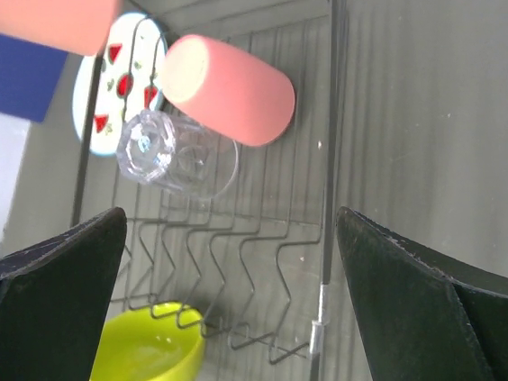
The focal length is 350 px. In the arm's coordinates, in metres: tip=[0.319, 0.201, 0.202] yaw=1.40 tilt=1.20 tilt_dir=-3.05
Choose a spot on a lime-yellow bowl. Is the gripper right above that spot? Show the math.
Lime-yellow bowl: pixel (142, 349)
Spot straight below the gripper: (357, 236)
Error right in the image ≈ -0.204 m
Error up in the image ≈ -0.106 m
Image right, in the arm's axes = (cos(yaw), sin(yaw)) = (cos(1.40), sin(1.40)) = (0.170, 0.985)
Image up, in the arm's axes = (-sin(yaw), cos(yaw)) = (-0.985, 0.170)
Move = error right * image right + error up * image up = -0.204 * (0.170, 0.985) + (-0.106) * (-0.985, 0.170) = (0.070, -0.219) m
New position = tip + move = (0.319, 0.201) + (0.070, -0.219) = (0.389, -0.018) m
Distance to move = sqrt(0.070^2 + (-0.219)^2) = 0.230 m
Lined up (within 0.02 m)? 0.230 >= 0.02, so no
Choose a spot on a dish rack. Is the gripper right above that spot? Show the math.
Dish rack: pixel (244, 255)
Spot straight below the gripper: (357, 236)
Error right in the image ≈ -0.115 m
Error up in the image ≈ -0.015 m
Image right, in the arm's axes = (cos(yaw), sin(yaw)) = (cos(1.40), sin(1.40)) = (0.170, 0.985)
Image up, in the arm's axes = (-sin(yaw), cos(yaw)) = (-0.985, 0.170)
Move = error right * image right + error up * image up = -0.115 * (0.170, 0.985) + (-0.015) * (-0.985, 0.170) = (-0.005, -0.116) m
New position = tip + move = (0.319, 0.201) + (-0.005, -0.116) = (0.314, 0.085) m
Distance to move = sqrt((-0.005)^2 + (-0.116)^2) = 0.116 m
Lined up (within 0.02 m)? 0.116 >= 0.02, so no
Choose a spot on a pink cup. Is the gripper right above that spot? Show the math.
Pink cup: pixel (226, 88)
Spot straight below the gripper: (357, 236)
Error right in the image ≈ -0.059 m
Error up in the image ≈ 0.107 m
Image right, in the arm's axes = (cos(yaw), sin(yaw)) = (cos(1.40), sin(1.40)) = (0.170, 0.985)
Image up, in the arm's axes = (-sin(yaw), cos(yaw)) = (-0.985, 0.170)
Move = error right * image right + error up * image up = -0.059 * (0.170, 0.985) + 0.107 * (-0.985, 0.170) = (-0.115, -0.040) m
New position = tip + move = (0.319, 0.201) + (-0.115, -0.040) = (0.204, 0.161) m
Distance to move = sqrt((-0.115)^2 + (-0.040)^2) = 0.122 m
Lined up (within 0.02 m)? 0.122 >= 0.02, so no
